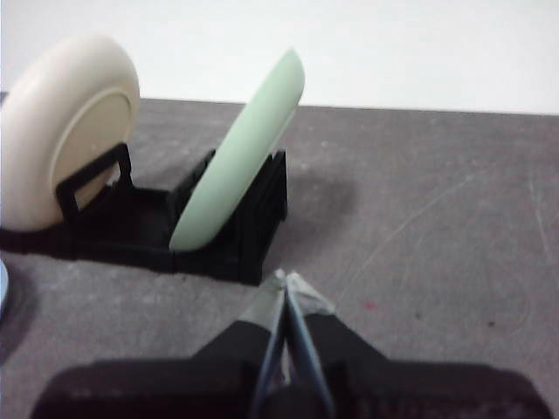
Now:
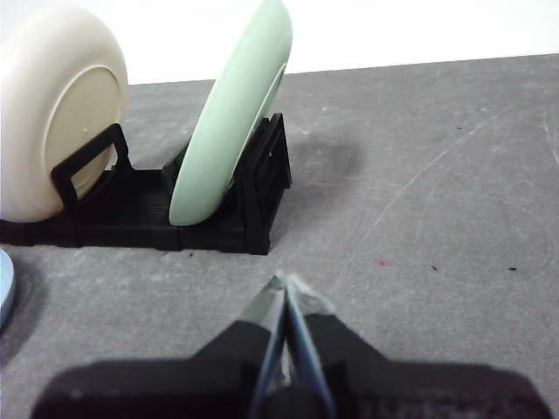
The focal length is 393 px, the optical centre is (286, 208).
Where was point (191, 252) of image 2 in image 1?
[184, 277]
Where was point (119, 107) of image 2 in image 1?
[128, 128]
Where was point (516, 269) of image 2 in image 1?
[494, 324]
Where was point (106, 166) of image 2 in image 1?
[107, 181]
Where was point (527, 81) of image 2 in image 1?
[516, 139]
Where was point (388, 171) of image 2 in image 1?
[380, 214]
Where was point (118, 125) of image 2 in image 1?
[125, 145]
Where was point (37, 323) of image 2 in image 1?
[26, 335]
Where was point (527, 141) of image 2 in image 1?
[512, 199]
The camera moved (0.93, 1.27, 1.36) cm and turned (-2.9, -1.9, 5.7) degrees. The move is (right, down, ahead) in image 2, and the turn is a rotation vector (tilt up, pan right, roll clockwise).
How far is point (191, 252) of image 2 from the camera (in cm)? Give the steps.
Same point in image 1: (184, 277)
Lens distortion: small
Corrected for the turn = (184, 277) rotated by (2.9, 1.9, -5.7) degrees = (205, 265)
Parallax in x = 205 − 191 = 14 px
Pixels from centre = 205 − 286 = -81 px
Depth = (focal length × move right − pixels from centre × move ahead) ÷ parallax = (393 × 0.93 − (-81) × 1.36) ÷ 14 = (365.49 − (-110.16)) ÷ 14 = 475.65 ÷ 14 = 34.0 cm
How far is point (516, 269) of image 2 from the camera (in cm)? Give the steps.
Same point in image 1: (494, 324)
Lens distortion: small
Corrected for the turn = (494, 324) rotated by (2.9, 1.9, -5.7) degrees = (518, 283)
Parallax in y = 283 − 269 = 14 px
Pixels from centre = 283 − 208 = 75 px
Depth = (focal length × move down − pixels from centre × move ahead) ÷ parallax = (393 × 1.27 − 75 × 1.36) ÷ 14 = (499.11 − 102) ÷ 14 = 397.11 ÷ 14 = 28.4 cm
